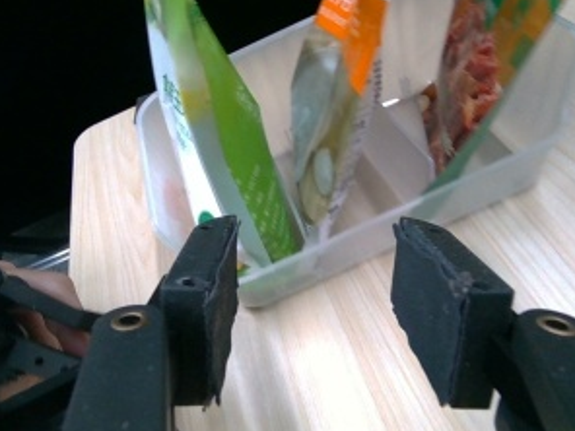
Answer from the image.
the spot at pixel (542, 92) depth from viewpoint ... 24.9 centimetres
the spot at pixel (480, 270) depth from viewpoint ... 7.7 centimetres
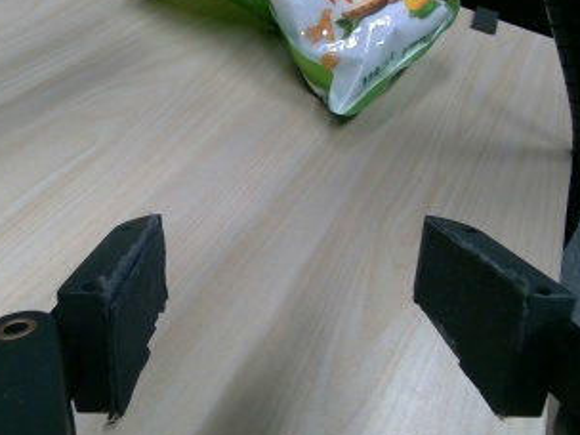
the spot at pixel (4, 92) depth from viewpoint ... 21.7 centimetres
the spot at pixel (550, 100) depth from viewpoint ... 31.2 centimetres
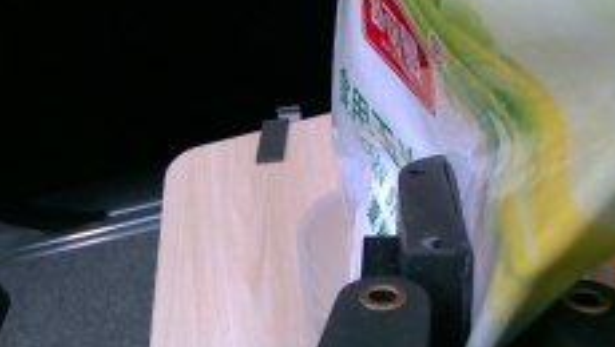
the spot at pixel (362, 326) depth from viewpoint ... 6.6 centimetres
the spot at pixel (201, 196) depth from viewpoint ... 44.7 centimetres
